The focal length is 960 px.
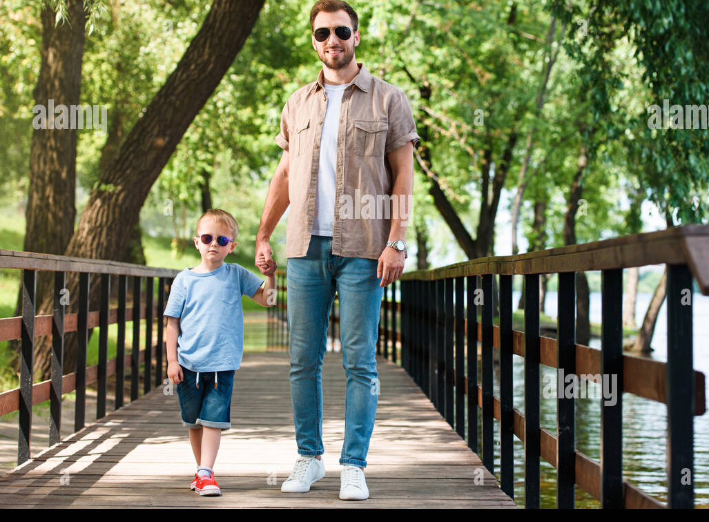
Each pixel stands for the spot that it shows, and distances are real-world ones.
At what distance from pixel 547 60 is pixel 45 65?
11.0 meters

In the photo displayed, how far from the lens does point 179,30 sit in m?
15.8

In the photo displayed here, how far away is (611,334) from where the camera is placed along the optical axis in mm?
2685

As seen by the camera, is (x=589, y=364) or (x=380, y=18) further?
(x=380, y=18)

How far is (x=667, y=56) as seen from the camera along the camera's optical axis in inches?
344

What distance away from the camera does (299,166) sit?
12.6 feet

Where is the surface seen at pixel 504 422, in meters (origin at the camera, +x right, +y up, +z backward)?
(0.68, -0.73, -4.34)

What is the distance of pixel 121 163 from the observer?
9.78 metres

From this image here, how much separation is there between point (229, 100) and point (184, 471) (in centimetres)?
1290

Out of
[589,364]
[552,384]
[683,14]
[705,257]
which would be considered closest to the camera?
[705,257]

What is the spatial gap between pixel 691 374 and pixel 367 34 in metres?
17.3

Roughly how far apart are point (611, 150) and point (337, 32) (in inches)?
444

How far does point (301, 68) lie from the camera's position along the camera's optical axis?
19682 millimetres

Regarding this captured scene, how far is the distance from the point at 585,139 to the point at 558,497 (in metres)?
10.5

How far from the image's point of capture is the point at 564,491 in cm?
330

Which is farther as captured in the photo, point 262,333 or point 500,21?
point 262,333

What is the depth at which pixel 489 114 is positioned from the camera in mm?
19057

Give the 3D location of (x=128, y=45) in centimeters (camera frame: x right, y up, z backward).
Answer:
(-384, 365, -1631)

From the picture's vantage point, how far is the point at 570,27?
10.9m

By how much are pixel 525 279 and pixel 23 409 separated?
2613 mm

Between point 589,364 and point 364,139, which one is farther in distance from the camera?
point 364,139

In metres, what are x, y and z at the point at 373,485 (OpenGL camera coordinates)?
(0.08, -0.99, -4.24)

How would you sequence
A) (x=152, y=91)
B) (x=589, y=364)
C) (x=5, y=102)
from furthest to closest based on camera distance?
(x=5, y=102) > (x=152, y=91) > (x=589, y=364)
